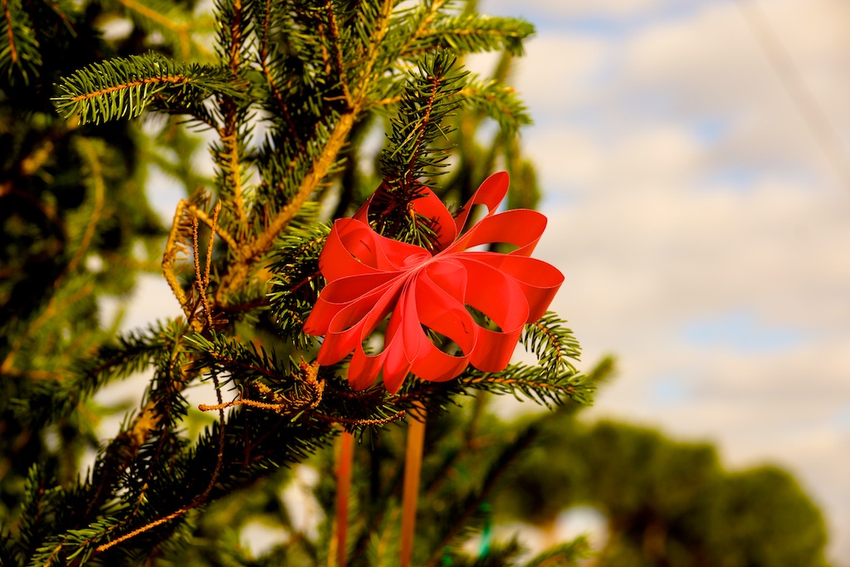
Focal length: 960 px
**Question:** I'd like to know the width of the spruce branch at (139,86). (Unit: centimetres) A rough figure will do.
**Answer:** My estimate is 3 centimetres.

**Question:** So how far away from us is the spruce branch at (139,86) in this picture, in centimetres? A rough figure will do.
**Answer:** Looks like 53 centimetres.

